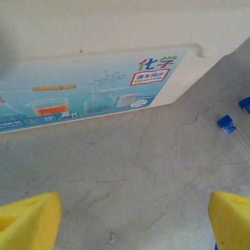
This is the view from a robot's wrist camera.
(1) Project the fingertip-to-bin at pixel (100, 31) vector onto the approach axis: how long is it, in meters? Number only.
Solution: 0.036
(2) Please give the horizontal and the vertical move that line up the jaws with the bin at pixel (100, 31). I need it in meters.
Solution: left: 0.016 / up: 0.070
